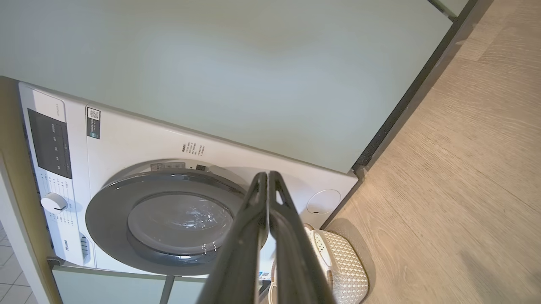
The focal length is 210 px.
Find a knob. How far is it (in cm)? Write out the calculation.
Pixel: (53, 202)
Opposite edges: (45, 195), (61, 210)
Apparent size = √((61 - 45)² + (210 - 195)²) = 22 px
Actual size ≈ 5.2 cm
Depth = focal length × actual size / apparent size = 210 × 5.2 / 22 = 49.6 cm
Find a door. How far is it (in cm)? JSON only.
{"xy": [110, 210], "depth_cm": 49.7}
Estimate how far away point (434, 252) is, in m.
0.402
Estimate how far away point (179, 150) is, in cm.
45.5
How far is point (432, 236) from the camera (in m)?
0.414
